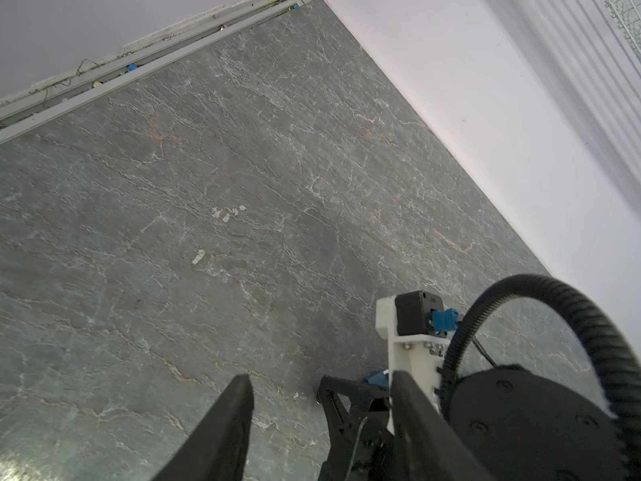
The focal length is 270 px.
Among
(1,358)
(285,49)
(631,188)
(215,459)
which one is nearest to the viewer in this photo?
(215,459)

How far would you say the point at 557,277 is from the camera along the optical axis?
63.6 centimetres

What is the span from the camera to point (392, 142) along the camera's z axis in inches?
18.47

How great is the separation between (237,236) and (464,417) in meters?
0.241

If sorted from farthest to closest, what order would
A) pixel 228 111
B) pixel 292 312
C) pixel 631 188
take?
pixel 631 188 → pixel 228 111 → pixel 292 312

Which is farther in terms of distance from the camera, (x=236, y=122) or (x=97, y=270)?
(x=236, y=122)

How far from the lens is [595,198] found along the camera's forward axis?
51.7 centimetres

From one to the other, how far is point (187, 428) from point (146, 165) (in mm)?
227

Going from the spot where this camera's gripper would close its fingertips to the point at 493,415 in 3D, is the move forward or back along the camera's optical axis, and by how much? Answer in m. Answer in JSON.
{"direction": "forward", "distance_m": 0.020}

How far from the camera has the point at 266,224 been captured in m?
0.309

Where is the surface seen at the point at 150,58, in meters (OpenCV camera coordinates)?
(-0.197, -0.197, 0.307)

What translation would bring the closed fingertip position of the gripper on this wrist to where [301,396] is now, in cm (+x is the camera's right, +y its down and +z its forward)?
(-1.8, 9.8, 18.0)

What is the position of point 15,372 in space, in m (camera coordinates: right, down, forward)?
(-0.212, 0.086, 0.185)

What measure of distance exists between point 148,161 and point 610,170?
2.357ft

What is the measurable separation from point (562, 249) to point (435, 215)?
0.366m

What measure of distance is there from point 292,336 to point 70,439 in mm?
180

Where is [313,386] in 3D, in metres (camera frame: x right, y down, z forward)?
(-0.007, 0.143, 0.284)

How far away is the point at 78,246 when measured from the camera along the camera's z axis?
0.221 metres

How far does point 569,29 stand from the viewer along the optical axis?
399 millimetres

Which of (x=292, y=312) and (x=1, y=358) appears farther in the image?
(x=292, y=312)

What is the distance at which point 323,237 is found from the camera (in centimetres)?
34.3

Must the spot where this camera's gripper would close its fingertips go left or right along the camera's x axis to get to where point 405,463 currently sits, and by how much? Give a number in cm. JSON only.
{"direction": "right", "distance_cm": 2.3}

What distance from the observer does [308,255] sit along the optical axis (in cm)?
32.6

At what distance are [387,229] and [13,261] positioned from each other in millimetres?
389

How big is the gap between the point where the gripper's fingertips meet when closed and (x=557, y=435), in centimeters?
9.4

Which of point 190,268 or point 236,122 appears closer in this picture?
point 190,268

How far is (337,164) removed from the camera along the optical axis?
39.1 centimetres
